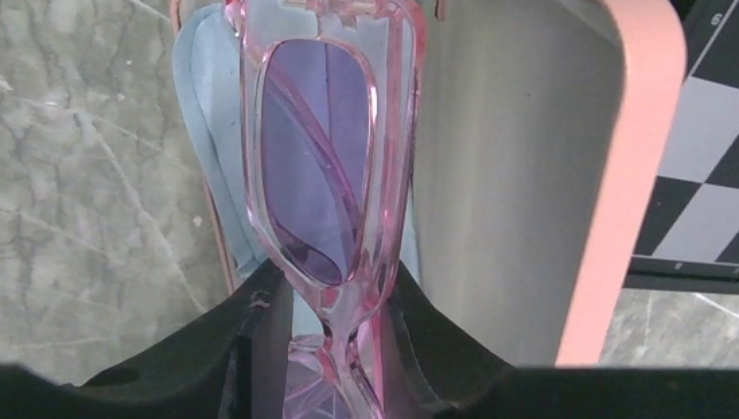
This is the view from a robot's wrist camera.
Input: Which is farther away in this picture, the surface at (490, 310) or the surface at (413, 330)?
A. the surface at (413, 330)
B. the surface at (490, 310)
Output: B.
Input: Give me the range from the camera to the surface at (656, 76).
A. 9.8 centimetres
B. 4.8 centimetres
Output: A.
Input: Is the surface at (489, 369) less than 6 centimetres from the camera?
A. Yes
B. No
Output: B.
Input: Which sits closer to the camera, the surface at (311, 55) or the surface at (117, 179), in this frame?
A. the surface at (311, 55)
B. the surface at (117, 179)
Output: A.
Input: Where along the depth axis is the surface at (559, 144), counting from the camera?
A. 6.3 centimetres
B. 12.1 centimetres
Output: B.
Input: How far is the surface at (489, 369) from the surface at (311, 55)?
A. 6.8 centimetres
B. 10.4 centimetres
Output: A.
